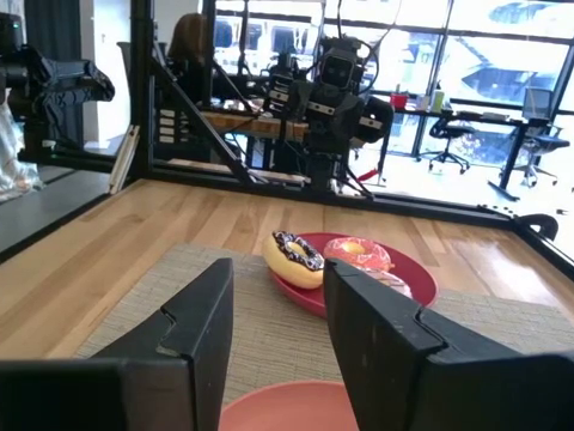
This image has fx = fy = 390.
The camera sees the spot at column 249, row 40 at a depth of 3.6 m.
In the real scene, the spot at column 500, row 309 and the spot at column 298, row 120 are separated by 0.3 m, point to point.
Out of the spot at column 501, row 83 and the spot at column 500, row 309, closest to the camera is the spot at column 500, row 309.
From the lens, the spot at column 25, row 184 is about 2.8 m away.
